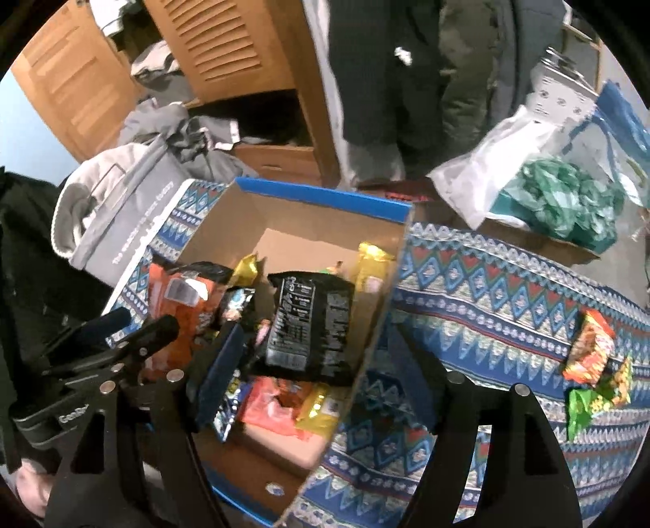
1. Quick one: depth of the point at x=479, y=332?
About 23.3 cm
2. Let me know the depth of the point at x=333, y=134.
About 59.0 cm
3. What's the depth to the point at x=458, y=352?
About 22.7 cm
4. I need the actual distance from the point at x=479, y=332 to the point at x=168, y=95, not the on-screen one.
About 119.3 cm
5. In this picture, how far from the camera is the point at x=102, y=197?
About 41.0 cm
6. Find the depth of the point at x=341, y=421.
About 14.7 cm
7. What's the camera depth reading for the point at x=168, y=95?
About 71.9 cm
